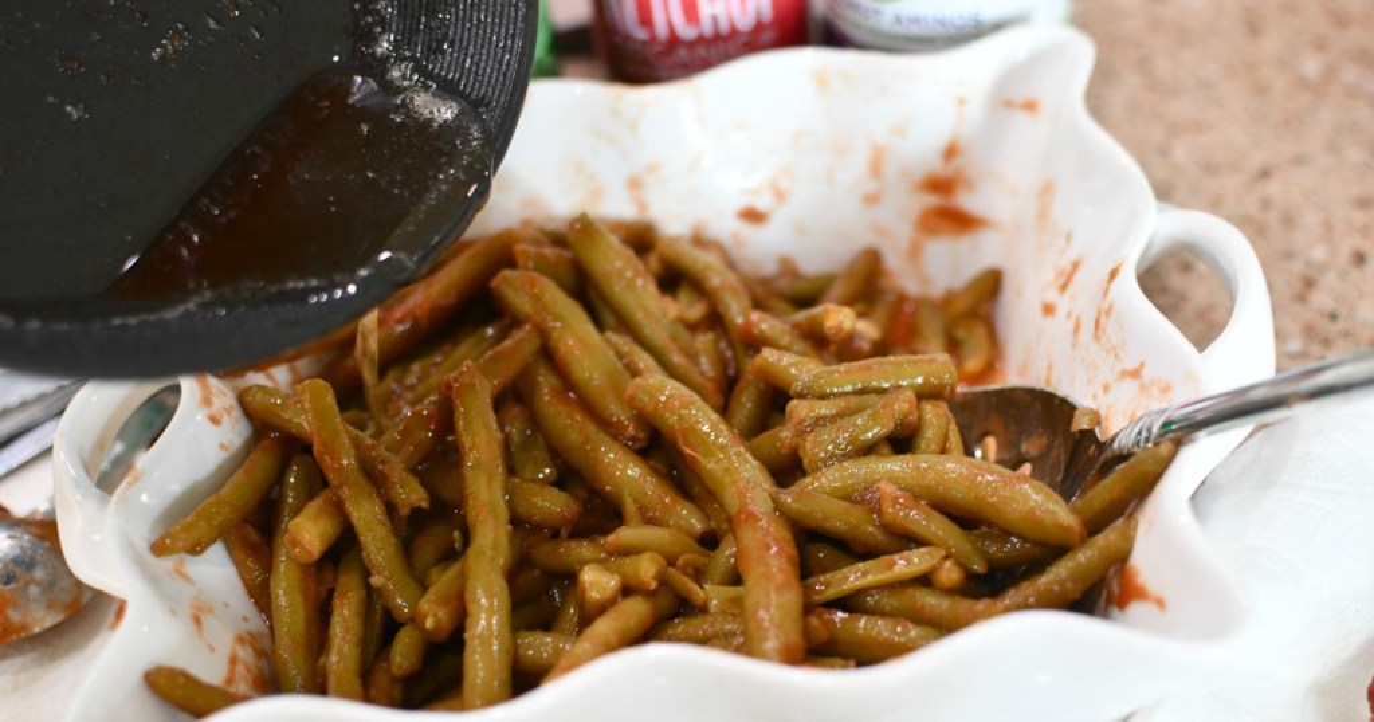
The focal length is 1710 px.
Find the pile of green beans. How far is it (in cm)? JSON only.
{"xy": [633, 478], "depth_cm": 39.0}
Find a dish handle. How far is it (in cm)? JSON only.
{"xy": [149, 474], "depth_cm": 38.1}
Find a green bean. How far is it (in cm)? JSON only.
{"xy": [483, 542], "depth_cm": 36.9}
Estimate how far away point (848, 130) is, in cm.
46.9
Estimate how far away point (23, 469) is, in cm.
44.3
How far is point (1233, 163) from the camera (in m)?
0.517
